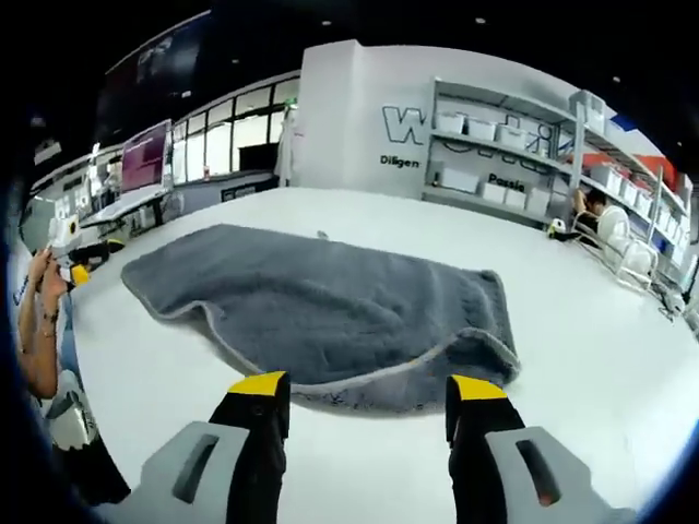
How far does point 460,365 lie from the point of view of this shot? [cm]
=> Approximately 19 centimeters
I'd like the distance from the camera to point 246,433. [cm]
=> Approximately 6 centimeters
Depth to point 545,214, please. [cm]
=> Approximately 180 centimeters
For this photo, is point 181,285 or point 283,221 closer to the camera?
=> Point 181,285
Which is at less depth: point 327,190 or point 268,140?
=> Point 327,190
